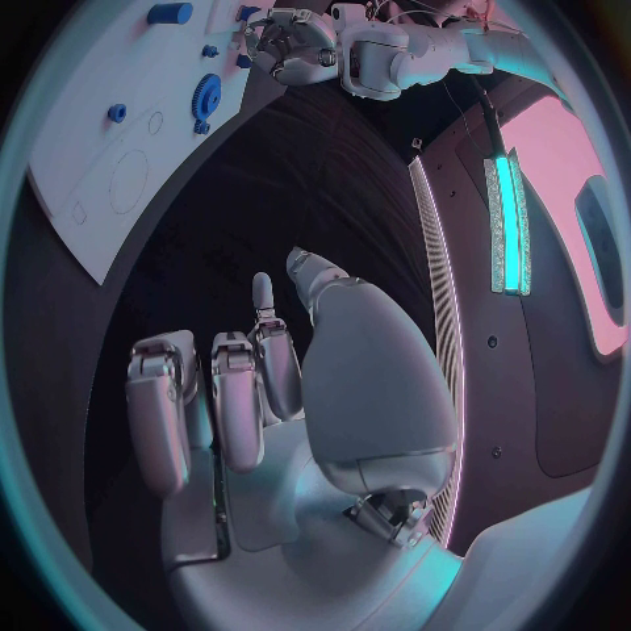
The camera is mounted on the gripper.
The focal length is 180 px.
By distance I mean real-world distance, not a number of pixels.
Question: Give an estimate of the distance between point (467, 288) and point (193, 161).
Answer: About 1746 mm

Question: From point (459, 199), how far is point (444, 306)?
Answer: About 1039 mm

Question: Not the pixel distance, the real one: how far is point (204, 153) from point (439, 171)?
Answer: About 2552 mm

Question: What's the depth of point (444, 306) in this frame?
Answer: About 1183 mm

